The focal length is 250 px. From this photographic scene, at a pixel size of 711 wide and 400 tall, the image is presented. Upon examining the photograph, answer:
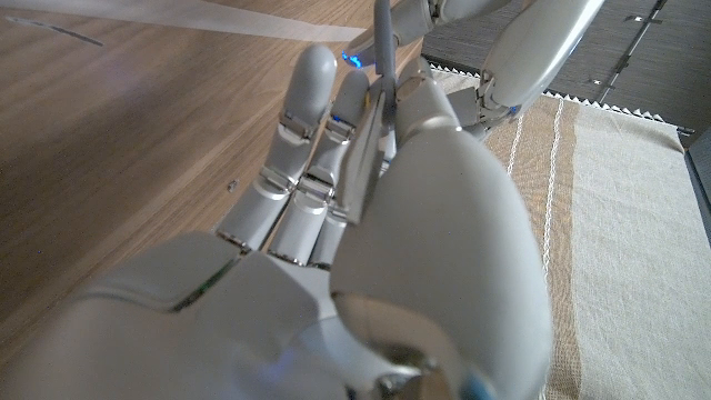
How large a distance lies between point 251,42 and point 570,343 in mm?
673

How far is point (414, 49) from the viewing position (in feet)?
2.689

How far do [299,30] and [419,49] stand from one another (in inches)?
27.24

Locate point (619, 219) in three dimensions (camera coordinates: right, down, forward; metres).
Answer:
(0.651, 0.025, 0.622)

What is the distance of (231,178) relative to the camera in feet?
0.969

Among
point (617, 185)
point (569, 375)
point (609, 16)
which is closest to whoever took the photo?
point (569, 375)

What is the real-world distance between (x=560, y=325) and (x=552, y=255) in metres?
0.152

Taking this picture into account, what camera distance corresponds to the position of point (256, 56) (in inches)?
10.57

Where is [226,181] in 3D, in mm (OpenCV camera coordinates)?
(-157, -29, 290)

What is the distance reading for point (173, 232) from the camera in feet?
0.823

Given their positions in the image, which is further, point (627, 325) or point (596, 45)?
point (596, 45)

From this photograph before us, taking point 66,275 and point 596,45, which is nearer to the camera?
point 66,275

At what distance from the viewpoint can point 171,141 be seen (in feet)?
0.719

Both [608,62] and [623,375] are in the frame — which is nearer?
[623,375]

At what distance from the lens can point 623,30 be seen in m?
1.465

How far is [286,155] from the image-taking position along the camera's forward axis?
109 mm

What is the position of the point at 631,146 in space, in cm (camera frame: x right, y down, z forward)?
(84.0, -17.9, 76.6)

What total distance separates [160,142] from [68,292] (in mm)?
124

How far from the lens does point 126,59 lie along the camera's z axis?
173mm

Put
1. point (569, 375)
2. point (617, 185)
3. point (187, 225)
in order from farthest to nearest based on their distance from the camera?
1. point (617, 185)
2. point (569, 375)
3. point (187, 225)

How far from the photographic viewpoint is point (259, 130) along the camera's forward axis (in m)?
0.309

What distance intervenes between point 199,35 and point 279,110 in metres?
0.124

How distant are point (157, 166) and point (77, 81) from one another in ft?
0.233
